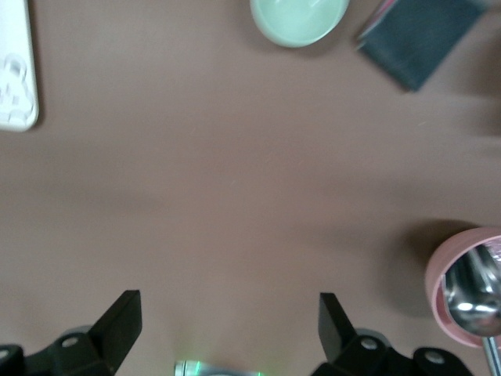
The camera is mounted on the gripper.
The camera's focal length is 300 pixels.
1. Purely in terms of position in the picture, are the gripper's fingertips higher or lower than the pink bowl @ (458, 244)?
The gripper's fingertips are lower in the picture.
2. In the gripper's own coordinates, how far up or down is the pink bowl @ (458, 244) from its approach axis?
The gripper should go 5.5 cm down.
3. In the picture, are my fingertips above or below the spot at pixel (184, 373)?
The fingertips appear above the spot at pixel (184, 373) in the picture.
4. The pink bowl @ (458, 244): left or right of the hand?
Right, judging by the image.
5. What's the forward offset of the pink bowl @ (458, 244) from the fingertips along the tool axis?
Looks like 27.3 cm.
